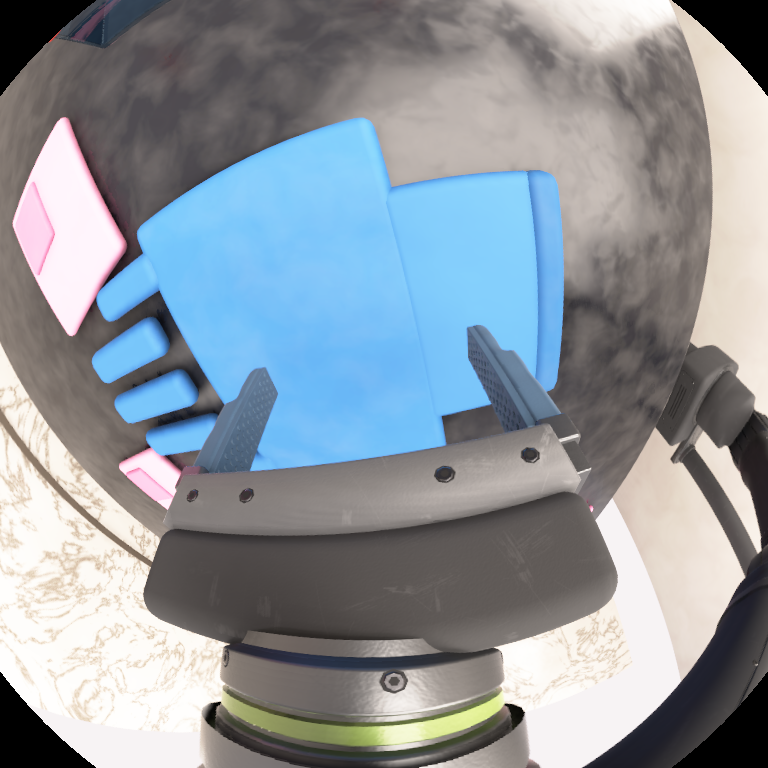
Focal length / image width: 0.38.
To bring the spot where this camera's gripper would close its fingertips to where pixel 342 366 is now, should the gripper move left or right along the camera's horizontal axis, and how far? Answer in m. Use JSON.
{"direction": "left", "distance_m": 0.026}

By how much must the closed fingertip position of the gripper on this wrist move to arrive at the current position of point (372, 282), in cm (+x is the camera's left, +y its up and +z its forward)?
(-0.1, 6.4, 5.3)

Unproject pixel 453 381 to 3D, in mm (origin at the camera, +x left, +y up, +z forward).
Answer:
(-64, 2, 263)

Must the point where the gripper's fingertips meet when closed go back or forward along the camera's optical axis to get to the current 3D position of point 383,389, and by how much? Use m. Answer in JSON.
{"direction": "forward", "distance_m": 0.111}

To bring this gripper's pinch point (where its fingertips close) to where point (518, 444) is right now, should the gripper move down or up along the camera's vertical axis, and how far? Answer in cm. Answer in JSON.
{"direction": "down", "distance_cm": 2.7}

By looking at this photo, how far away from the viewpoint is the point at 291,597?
0.140 feet

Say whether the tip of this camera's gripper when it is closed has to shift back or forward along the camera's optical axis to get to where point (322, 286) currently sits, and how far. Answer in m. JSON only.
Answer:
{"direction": "forward", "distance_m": 0.053}

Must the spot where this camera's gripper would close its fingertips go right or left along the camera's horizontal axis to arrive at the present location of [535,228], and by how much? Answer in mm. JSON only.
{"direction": "right", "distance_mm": 127}

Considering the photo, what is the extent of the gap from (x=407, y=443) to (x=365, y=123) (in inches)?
11.68

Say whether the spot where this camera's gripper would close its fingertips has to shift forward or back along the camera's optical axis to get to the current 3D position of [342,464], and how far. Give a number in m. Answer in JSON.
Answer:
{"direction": "back", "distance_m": 0.084}

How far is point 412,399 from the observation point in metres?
0.273

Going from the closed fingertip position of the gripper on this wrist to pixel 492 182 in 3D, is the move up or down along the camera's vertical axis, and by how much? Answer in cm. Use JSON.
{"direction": "up", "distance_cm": 13.2}

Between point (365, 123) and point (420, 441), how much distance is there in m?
0.296

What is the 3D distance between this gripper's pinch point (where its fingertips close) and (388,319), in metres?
0.082

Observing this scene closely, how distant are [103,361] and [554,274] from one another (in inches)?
18.62

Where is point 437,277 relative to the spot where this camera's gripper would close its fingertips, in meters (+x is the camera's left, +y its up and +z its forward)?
(-0.050, 0.068, 0.052)

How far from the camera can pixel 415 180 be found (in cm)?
18.0

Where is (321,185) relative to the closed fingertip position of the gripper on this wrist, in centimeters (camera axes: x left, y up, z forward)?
(3.3, 12.4, 0.9)

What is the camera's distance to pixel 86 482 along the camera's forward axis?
0.616m

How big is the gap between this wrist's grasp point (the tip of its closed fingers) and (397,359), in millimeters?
96
